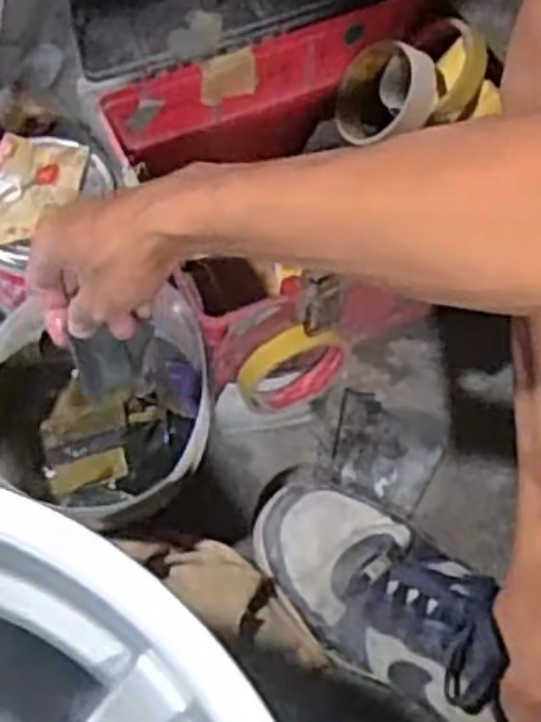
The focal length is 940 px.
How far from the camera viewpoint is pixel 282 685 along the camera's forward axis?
24.28 inches

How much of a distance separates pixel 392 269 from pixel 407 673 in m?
0.281

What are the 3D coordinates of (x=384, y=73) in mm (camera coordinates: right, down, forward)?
(86, -218, 692)

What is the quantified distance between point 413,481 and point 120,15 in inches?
15.34

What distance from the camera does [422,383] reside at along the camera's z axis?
0.736 meters

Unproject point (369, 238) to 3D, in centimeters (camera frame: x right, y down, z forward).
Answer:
(4.3, -5.4, 40.7)

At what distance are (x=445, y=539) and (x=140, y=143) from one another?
35.7cm

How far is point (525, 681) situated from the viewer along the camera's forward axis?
0.534m

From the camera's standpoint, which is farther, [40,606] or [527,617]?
[527,617]

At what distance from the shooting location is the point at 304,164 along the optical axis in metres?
0.425

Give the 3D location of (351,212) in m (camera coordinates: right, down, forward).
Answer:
(0.035, -0.065, 0.407)

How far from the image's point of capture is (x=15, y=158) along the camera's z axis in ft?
2.048

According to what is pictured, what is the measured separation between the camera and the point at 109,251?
479 millimetres

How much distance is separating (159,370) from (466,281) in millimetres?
321

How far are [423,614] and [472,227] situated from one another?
284mm

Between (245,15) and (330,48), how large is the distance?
0.234 ft

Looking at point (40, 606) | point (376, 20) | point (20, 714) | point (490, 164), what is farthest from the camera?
point (376, 20)

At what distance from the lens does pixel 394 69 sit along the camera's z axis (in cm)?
69.0

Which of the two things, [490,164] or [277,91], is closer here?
[490,164]

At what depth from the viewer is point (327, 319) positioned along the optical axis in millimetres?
643

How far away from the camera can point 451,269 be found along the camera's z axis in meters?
0.387

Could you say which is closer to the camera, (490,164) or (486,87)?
(490,164)

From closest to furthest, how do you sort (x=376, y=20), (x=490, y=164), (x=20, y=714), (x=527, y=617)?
(x=490, y=164), (x=527, y=617), (x=20, y=714), (x=376, y=20)
